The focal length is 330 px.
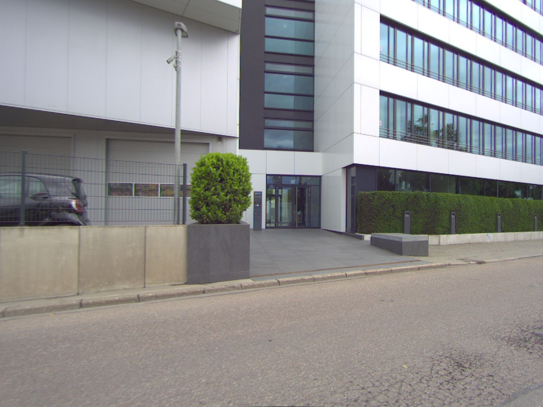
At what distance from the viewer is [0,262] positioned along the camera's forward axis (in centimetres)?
507

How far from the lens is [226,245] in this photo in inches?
260

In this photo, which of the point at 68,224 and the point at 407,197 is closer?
the point at 68,224

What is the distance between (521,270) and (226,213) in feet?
25.4

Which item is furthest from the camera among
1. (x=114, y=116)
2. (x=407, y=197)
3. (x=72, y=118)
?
(x=407, y=197)

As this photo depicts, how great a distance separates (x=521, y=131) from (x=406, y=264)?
850 inches

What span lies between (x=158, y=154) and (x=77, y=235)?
8.95m

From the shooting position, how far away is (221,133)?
46.1 ft

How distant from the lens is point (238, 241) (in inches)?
265

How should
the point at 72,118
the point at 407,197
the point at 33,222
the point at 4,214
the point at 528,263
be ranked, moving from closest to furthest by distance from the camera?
the point at 33,222 < the point at 4,214 < the point at 528,263 < the point at 72,118 < the point at 407,197

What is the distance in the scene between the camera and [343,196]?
1661 centimetres

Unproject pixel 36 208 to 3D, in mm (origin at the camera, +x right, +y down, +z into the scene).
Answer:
(-4228, 79, 6228)

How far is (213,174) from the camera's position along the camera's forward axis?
668 centimetres

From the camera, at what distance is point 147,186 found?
1850 centimetres

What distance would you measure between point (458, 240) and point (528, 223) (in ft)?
23.1

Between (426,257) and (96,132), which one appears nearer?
(426,257)

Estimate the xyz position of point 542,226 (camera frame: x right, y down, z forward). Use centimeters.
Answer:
(1656, 135, 1963)

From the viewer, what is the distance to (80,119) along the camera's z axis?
13.4 m

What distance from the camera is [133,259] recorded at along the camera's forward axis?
5.86m

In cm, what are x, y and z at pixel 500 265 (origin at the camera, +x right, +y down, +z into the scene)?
(644, 166, 910)

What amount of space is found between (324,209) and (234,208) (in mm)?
13796

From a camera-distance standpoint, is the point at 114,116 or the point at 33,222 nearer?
the point at 33,222

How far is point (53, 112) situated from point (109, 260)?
10495mm
